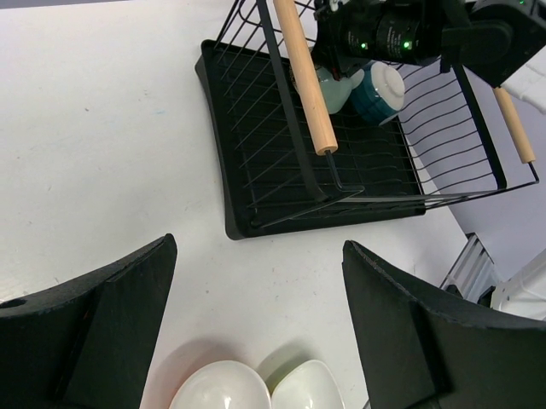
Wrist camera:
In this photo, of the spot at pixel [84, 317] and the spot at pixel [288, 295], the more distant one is the spot at pixel [288, 295].
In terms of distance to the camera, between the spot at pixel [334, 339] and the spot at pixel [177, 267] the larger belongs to the spot at pixel [334, 339].
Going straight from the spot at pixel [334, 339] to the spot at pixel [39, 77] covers 52.0 cm.
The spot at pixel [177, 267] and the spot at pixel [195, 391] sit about 13.9 cm from each other.
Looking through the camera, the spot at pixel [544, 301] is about 44.7 cm away.
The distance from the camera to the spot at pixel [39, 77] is 38.8 cm.
